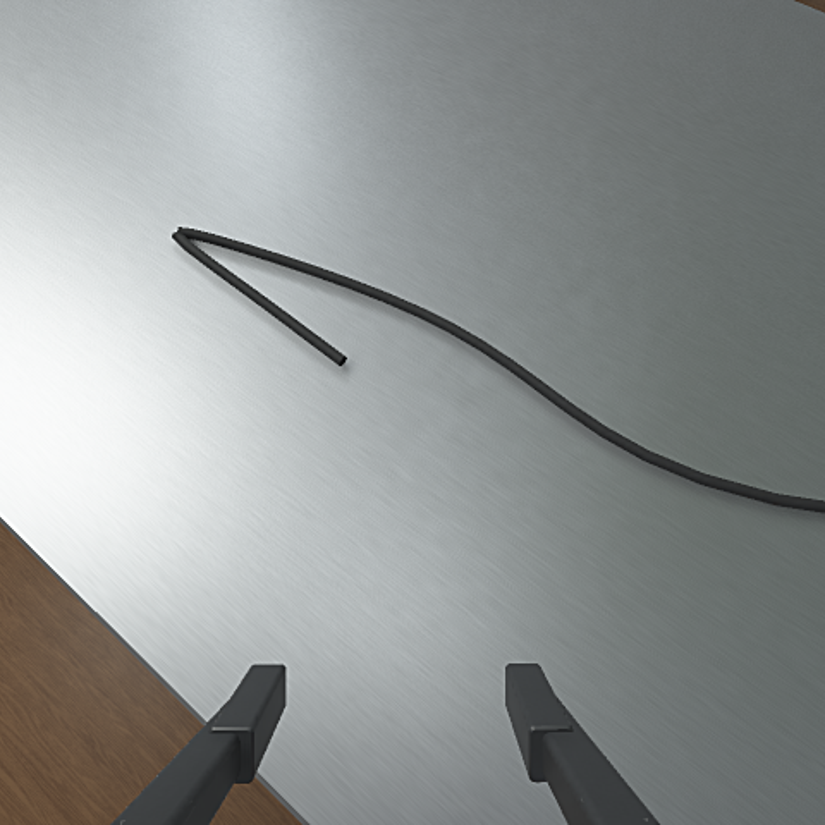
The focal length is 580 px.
Prompt: Where do I need to move, side to side and up and down, to be pointing at the spot at pixel 373,207, in cm?
Response: left by 2.3; up by 22.5

Prompt: find the forward offset of the spot at pixel 636,635 from the fingertips along the tool axis
[cm]
Response: 11.9

Prompt: Measured only along the gripper's pointing direction, how far away from the fingertips is the spot at pixel 373,207, in cm?
Response: 25.5

Prompt: Sideways move to line up with the spot at pixel 693,408, please. [cm]
Response: right by 17.5

Prompt: From the wrist camera, does the spot at pixel 636,635 show up left or right of the gripper?
Response: right

